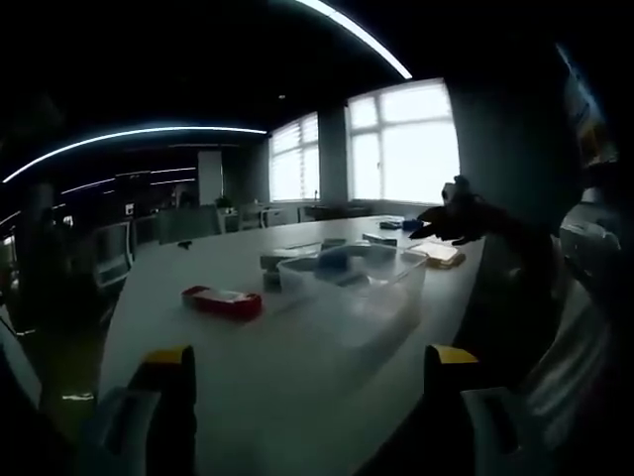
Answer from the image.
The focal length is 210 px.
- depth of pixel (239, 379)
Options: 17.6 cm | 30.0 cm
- 17.6 cm
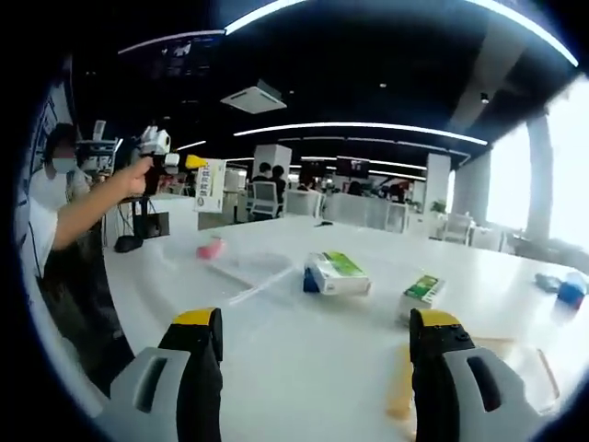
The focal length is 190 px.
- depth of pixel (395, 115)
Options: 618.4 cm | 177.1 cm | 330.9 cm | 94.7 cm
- 330.9 cm
